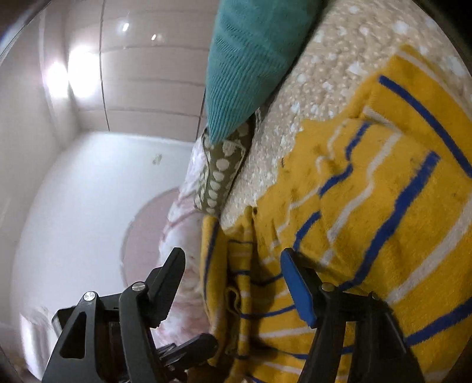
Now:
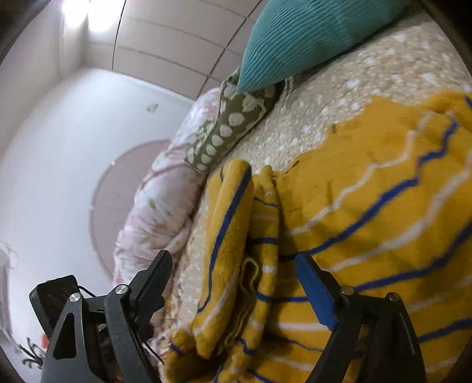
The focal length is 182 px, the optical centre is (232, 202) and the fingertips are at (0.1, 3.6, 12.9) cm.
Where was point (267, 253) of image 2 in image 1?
[242, 282]
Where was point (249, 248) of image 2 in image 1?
[231, 279]
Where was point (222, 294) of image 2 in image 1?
[215, 316]
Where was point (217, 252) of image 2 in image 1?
[206, 287]
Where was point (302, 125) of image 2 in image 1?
[271, 158]
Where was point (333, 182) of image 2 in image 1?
[274, 221]
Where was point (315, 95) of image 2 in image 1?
[274, 127]
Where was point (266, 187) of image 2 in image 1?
[246, 227]
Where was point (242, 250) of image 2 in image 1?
[224, 282]
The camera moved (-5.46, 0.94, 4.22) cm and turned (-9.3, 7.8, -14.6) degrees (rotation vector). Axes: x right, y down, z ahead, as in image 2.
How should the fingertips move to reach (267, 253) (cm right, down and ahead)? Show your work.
Match in image 1: (242, 282)
Lens distortion: small
With the camera's turn undone = (242, 282) rotated by (9.3, -7.8, 14.6) degrees = (202, 246)
Shift in x = 202 − 267 = -65 px
Pixels from centre = 202 − 232 = -30 px
Depth = (focal length × move right − pixels from centre × move ahead) / shift = (182 × (-5.46) − (-30) × 4.22) / (-65) = (-993.72 − (-126.6)) / (-65) = -867.12 / (-65) = 13.3 cm
Right of the camera ≈ 2.6 cm
Down from the camera ≈ 3.9 cm
Offset = (right, down, depth) − fingertips = (2.6, 3.9, 13.3) − (0.1, 3.6, 12.9) = (2.5, 0.3, 0.4) cm
Between the fingers? maybe
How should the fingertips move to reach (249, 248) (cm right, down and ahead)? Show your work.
Match in image 1: (231, 279)
Lens distortion: small
With the camera's turn undone = (231, 279) rotated by (9.3, -7.8, 14.6) degrees = (192, 242)
Shift in x = 192 − 249 = -57 px
Pixels from centre = 192 − 232 = -40 px
Depth = (focal length × move right − pixels from centre × move ahead) / shift = (182 × (-5.46) − (-40) × 4.22) / (-57) = (-993.72 − (-168.8)) / (-57) = -824.92 / (-57) = 14.5 cm
Right of the camera = (x − centre x) × depth / focal length = (249 − 232) × 14.5 / 182 = 1.4 cm
Down from the camera = (y − centre y) × depth / focal length = (248 − 202) × 14.5 / 182 = 3.7 cm
Offset = (right, down, depth) − fingertips = (1.4, 3.7, 14.5) − (0.1, 3.6, 12.9) = (1.3, 0.1, 1.6) cm
Between the fingers? no
